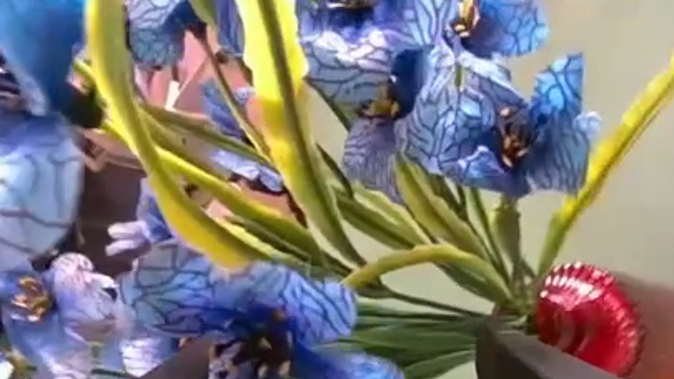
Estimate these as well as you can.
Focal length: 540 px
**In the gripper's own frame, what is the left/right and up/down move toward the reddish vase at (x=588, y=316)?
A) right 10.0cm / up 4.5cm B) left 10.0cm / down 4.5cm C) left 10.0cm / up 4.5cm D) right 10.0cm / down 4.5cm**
D)

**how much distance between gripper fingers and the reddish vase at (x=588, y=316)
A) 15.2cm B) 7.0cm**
A)

